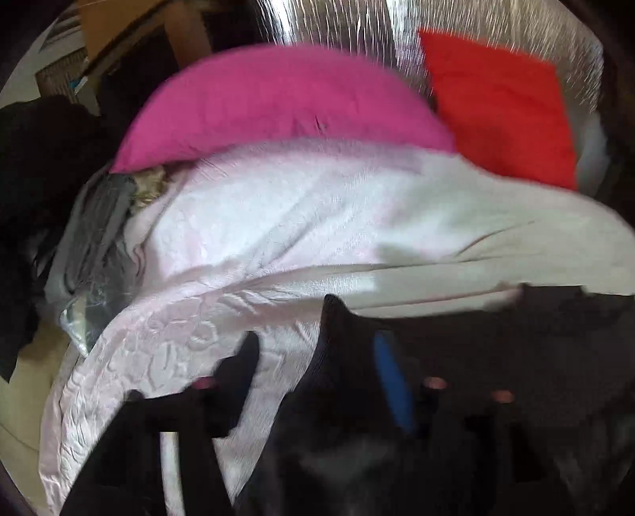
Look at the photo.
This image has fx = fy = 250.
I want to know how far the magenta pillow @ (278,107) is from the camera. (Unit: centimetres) 21.0
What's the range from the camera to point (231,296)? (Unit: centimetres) 26.0
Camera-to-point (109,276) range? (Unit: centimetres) 25.9
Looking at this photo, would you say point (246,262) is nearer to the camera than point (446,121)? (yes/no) Yes
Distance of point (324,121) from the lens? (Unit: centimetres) 21.8
